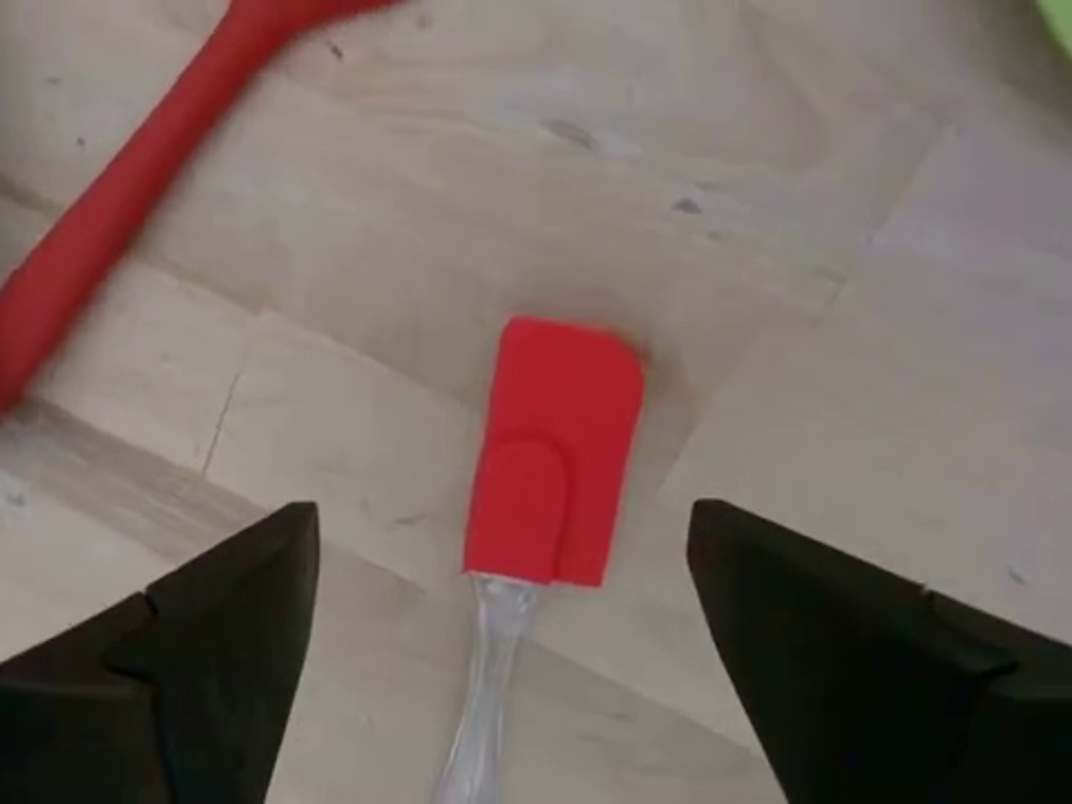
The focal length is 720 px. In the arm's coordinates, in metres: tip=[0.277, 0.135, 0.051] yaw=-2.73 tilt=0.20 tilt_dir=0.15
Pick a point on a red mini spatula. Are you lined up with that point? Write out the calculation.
Red mini spatula: pixel (552, 447)
Spot straight below the gripper: (525, 421)
Error right in the image ≈ 0.006 m
Error up in the image ≈ -0.006 m
Image right, in the arm's axes = (cos(yaw), sin(yaw)) = (cos(-2.73), sin(-2.73)) = (-0.916, -0.400)
Image up, in the arm's axes = (-sin(yaw), cos(yaw)) = (0.400, -0.916)
Move = error right × image right + error up × image up = 0.006 × (-0.916, -0.400) + (-0.006) × (0.400, -0.916) = (-0.008, 0.003) m
Goal = tip + move = (0.277, 0.135) + (-0.008, 0.003) = (0.269, 0.138) m
Length of the move = √((-0.008)² + 0.003²) = 0.009 m
Lined up (within 0.02 m)? 0.009 < 0.02, so yes
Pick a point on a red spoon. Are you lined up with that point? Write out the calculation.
Red spoon: pixel (139, 179)
Spot straight below the gripper: (525, 421)
Error right in the image ≈ -0.085 m
Error up in the image ≈ 0.050 m
Image right, in the arm's axes = (cos(yaw), sin(yaw)) = (cos(-2.73), sin(-2.73)) = (-0.916, -0.400)
Image up, in the arm's axes = (-sin(yaw), cos(yaw)) = (0.400, -0.916)
Move = error right × image right + error up × image up = -0.085 × (-0.916, -0.400) + 0.050 × (0.400, -0.916) = (0.098, -0.012) m
Goal = tip + move = (0.277, 0.135) + (0.098, -0.012) = (0.375, 0.123) m
Length of the move = √(0.098² + (-0.012)²) = 0.099 m
Lined up (within 0.02 m)? 0.099 ≥ 0.02, so no
